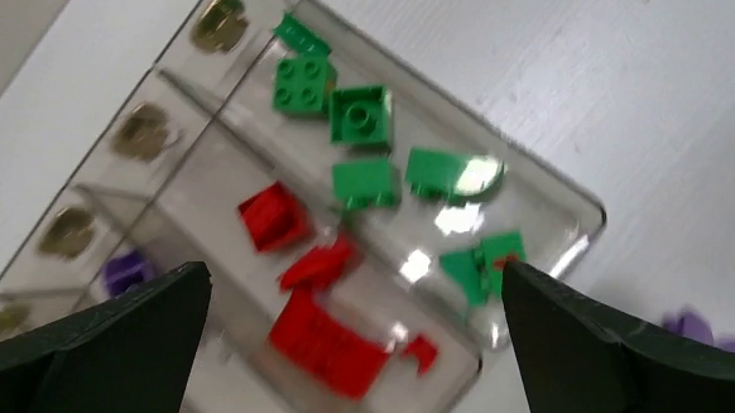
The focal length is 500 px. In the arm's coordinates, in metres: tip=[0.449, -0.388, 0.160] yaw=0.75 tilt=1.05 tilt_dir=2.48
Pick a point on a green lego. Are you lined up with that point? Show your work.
Green lego: at (304, 78)
Going straight down, the gripper lands at: (423, 279)
Gap right in the picture ≈ -0.063 m
Gap up in the picture ≈ 0.115 m
Picture right, in the arm's axes = (cos(yaw), sin(yaw)) = (cos(0.75), sin(0.75)) = (0.732, 0.682)
Picture up, in the arm's axes = (-sin(yaw), cos(yaw)) = (-0.682, 0.732)
Move = gap right × picture right + gap up × picture up = -0.063 × (0.732, 0.682) + 0.115 × (-0.682, 0.732) = (-0.125, 0.041) m
Target = tip + move = (0.449, -0.388) + (-0.125, 0.041) = (0.324, -0.347) m
Distance to move = √((-0.125)² + 0.041²) = 0.132 m
Lined up (within 0.02 m)? 0.132 ≥ 0.02, so no
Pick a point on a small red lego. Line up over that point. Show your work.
Small red lego: at (273, 216)
Going straight down, the gripper lands at: (423, 279)
Gap right in the picture ≈ -0.077 m
Gap up in the picture ≈ 0.033 m
Picture right, in the arm's axes = (cos(yaw), sin(yaw)) = (cos(0.75), sin(0.75)) = (0.732, 0.682)
Picture up, in the arm's axes = (-sin(yaw), cos(yaw)) = (-0.682, 0.732)
Move = gap right × picture right + gap up × picture up = -0.077 × (0.732, 0.682) + 0.033 × (-0.682, 0.732) = (-0.079, -0.028) m
Target = tip + move = (0.449, -0.388) + (-0.079, -0.028) = (0.370, -0.416) m
Distance to move = √((-0.079)² + (-0.028)²) = 0.084 m
Lined up before moving (within 0.02 m)? 0.084 ≥ 0.02, so no
